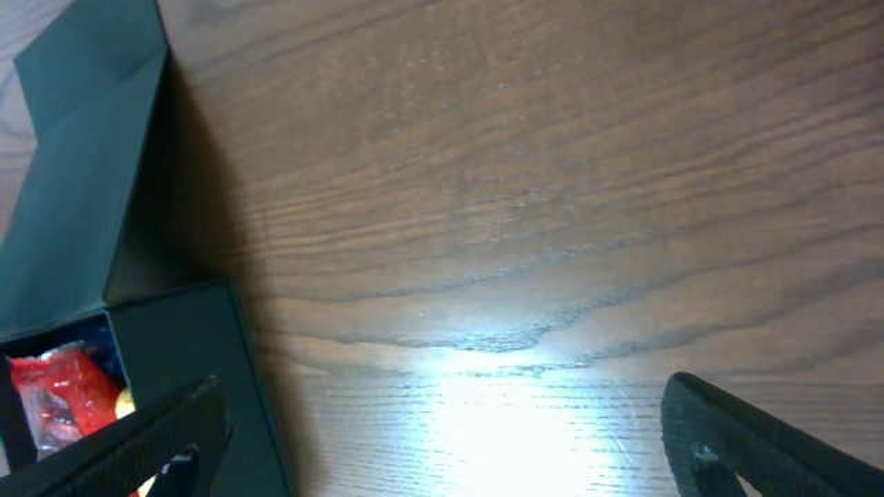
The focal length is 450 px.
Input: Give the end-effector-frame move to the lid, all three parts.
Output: 27.6cm left; 5.5cm up; 30.3cm forward.
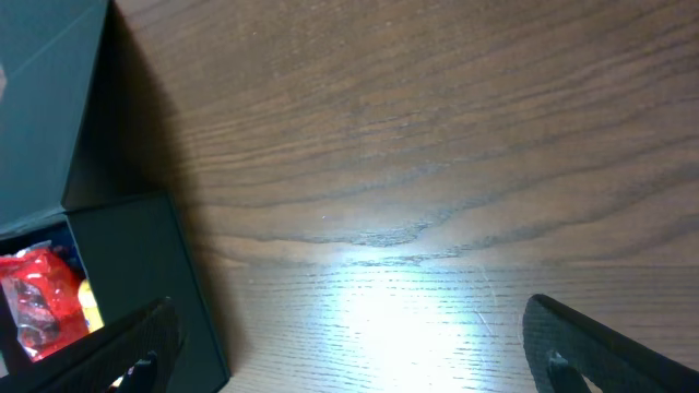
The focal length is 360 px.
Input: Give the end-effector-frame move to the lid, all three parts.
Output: 28.2cm left; 7.6cm up; 29.3cm forward.
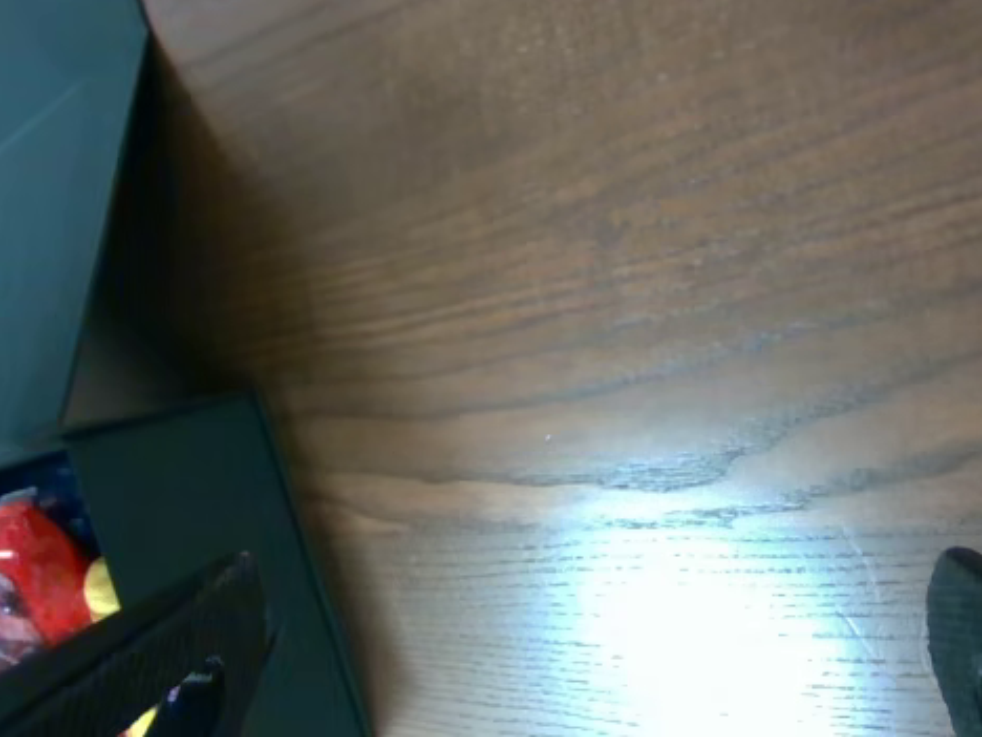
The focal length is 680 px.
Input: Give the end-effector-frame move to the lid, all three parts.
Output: 28.2cm left; 7.3cm up; 30.0cm forward.
